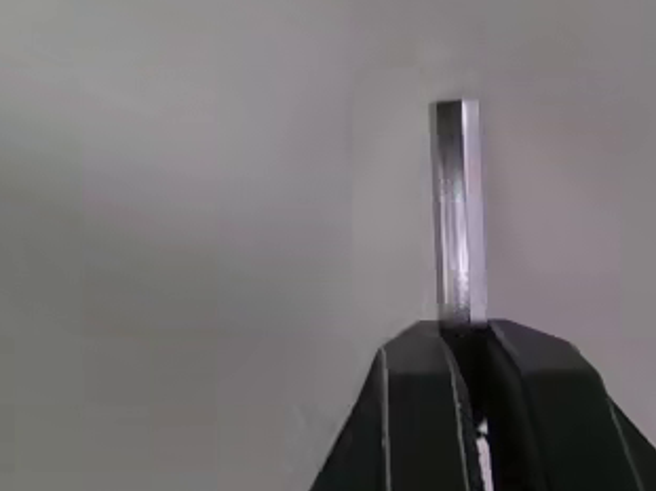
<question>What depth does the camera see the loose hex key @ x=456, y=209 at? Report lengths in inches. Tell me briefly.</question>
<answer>That's 4.2 inches.</answer>
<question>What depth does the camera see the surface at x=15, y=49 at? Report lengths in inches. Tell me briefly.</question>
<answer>That's 3.6 inches.</answer>
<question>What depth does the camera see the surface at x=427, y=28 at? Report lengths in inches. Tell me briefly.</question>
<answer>That's 4.0 inches.</answer>
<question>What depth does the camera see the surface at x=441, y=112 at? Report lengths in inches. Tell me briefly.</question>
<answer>That's 4.1 inches.</answer>
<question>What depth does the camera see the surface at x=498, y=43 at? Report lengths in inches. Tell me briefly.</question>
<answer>That's 4.1 inches.</answer>
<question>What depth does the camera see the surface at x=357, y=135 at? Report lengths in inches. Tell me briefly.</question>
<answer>That's 4.0 inches.</answer>
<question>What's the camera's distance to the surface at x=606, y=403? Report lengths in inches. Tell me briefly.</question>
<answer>The camera is 2.9 inches from the surface at x=606, y=403.</answer>
